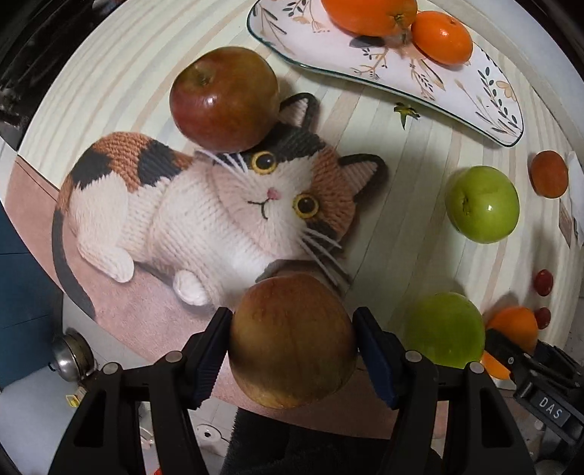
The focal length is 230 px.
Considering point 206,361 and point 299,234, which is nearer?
point 206,361

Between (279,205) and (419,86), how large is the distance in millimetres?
154

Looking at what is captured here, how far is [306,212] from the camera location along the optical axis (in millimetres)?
140

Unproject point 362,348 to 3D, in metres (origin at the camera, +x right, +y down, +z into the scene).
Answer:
(0.031, 0.048, 0.090)

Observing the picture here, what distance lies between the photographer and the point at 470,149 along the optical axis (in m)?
0.14

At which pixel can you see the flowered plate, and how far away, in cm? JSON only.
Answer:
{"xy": [422, 80], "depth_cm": 13.9}

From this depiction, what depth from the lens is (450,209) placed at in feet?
0.43

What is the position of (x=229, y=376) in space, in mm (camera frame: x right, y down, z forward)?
(-44, 96, 136)

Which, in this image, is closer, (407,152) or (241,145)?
(241,145)

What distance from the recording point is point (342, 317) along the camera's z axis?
0.299 feet

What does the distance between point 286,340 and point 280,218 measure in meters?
0.08

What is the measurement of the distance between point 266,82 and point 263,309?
0.11m

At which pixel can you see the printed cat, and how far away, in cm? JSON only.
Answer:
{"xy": [222, 204], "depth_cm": 13.9}

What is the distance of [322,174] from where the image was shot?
0.14 meters

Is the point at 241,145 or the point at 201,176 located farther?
the point at 201,176

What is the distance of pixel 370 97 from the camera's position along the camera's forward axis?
0.14 m

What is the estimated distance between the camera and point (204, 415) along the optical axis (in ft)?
2.60

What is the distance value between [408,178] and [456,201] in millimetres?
37

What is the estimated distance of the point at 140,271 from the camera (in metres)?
0.14
